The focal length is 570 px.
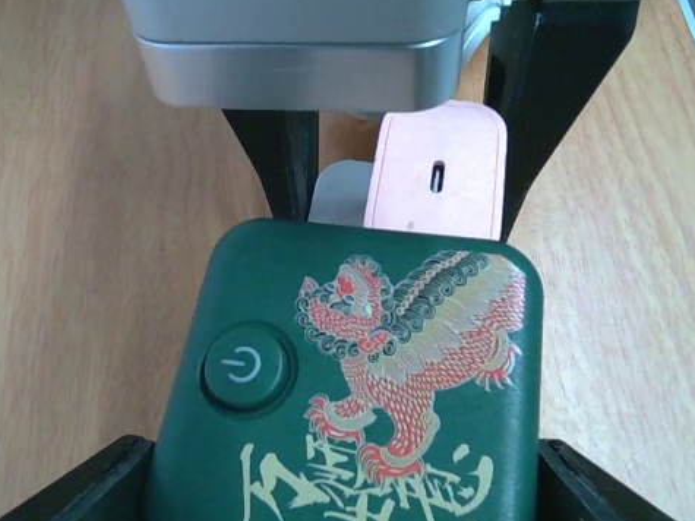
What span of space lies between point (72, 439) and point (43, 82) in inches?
5.59

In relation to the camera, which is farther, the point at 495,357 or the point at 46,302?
the point at 46,302

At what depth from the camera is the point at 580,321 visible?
18.4cm

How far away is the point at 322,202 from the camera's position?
163 mm

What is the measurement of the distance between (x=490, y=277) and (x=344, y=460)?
0.115 feet

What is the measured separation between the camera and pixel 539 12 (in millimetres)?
113

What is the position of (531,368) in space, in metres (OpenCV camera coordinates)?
(0.027, 0.016, 0.084)

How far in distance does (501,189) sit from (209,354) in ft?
0.225

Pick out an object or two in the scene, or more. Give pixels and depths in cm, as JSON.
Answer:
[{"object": "pale pink plug", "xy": [436, 170], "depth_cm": 12.3}]

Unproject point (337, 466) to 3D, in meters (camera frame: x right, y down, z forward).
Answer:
(-0.001, 0.028, 0.078)

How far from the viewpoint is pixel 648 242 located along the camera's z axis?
19.5 cm

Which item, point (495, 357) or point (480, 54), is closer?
point (495, 357)

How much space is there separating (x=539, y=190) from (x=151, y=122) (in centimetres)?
14.6

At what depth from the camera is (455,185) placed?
4.68 inches

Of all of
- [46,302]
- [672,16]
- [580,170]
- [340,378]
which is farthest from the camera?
[672,16]

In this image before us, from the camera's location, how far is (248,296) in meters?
0.090

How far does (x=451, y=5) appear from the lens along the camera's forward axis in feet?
0.208

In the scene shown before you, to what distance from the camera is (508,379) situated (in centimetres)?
8.2
